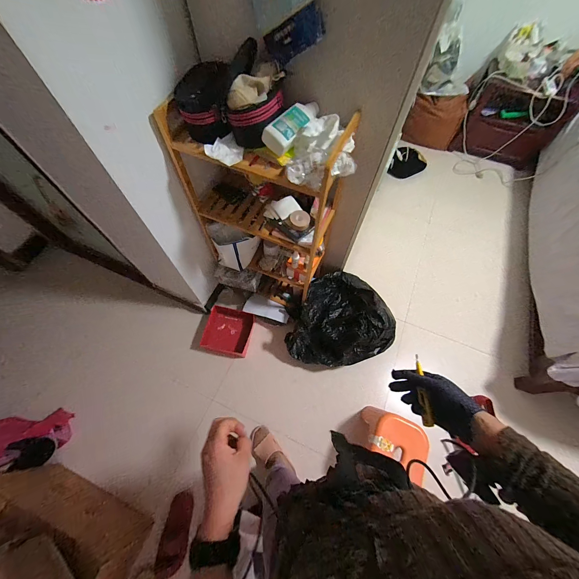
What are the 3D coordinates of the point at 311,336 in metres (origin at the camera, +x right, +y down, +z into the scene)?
(0.120, 0.253, 1.381)

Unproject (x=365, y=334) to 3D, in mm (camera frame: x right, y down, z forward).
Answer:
(390, 233, 1304)

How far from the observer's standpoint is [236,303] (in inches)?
61.82

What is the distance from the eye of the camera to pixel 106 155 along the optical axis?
64.5cm

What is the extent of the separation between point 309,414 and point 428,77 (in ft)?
8.763

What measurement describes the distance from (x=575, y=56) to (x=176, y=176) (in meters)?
2.612

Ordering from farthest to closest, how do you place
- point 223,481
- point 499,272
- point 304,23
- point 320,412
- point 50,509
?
point 499,272, point 320,412, point 50,509, point 304,23, point 223,481

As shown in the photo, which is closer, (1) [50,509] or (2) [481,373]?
(1) [50,509]

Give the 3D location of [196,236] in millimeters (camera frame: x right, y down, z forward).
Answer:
(-424, -241, 1161)

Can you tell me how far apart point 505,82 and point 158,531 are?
3.628 meters

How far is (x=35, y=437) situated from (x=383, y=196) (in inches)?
112.43

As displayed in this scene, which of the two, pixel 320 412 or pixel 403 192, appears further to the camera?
pixel 403 192

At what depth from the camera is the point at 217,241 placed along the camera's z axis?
113.8 cm

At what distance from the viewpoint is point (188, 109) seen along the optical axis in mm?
708

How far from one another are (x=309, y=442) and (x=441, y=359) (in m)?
0.940

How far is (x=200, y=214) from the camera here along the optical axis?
3.481 feet

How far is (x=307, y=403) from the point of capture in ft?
4.761

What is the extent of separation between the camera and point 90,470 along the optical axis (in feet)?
4.366

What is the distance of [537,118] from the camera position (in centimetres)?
193.3

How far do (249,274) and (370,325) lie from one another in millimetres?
677

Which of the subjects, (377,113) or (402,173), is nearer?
(377,113)

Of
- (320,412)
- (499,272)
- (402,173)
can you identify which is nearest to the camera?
(320,412)

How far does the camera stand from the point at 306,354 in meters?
1.399
